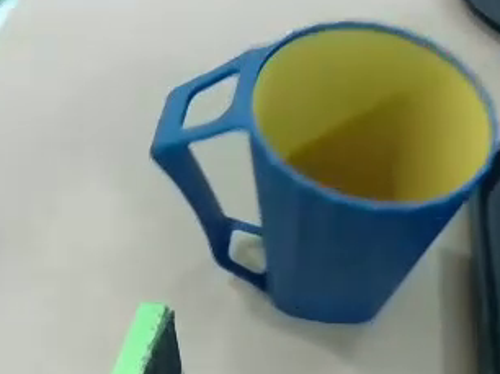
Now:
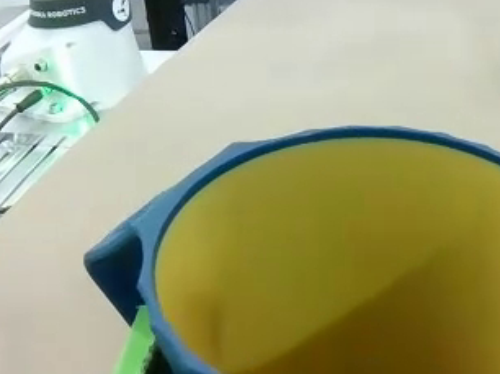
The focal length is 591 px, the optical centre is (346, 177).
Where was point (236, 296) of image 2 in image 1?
[282, 105]
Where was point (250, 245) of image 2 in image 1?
[293, 74]
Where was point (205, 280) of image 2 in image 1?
[273, 97]
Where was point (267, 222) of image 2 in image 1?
[303, 60]
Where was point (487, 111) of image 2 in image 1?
out of view
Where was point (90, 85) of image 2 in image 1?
out of view
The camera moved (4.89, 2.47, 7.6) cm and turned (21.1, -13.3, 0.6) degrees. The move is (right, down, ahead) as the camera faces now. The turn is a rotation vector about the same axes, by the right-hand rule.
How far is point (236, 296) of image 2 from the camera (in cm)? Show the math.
Same point in image 1: (282, 105)
Lens distortion: small
Corrected for the turn = (282, 105) rotated by (-21.1, 13.3, -0.6) degrees = (422, 327)
Disparity in x = 422 − 236 = 186 px
Pixels from centre = 422 − 346 = 76 px
Depth = (focal length × move right − pixels from centre × move ahead) / disparity = (591 × 4.89 − 76 × 7.6) / 186 = (2889.99 − 577.6) / 186 = 2312.39 / 186 = 12.4 cm
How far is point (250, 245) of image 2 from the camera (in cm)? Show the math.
Same point in image 1: (293, 74)
Lens distortion: small
Corrected for the turn = (293, 74) rotated by (-21.1, 13.3, -0.6) degrees = (433, 295)
Disparity in x = 433 − 250 = 183 px
Pixels from centre = 433 − 346 = 87 px
Depth = (focal length × move right − pixels from centre × move ahead) / disparity = (591 × 4.89 − 87 × 7.6) / 183 = (2889.99 − 661.2) / 183 = 2228.79 / 183 = 12.2 cm
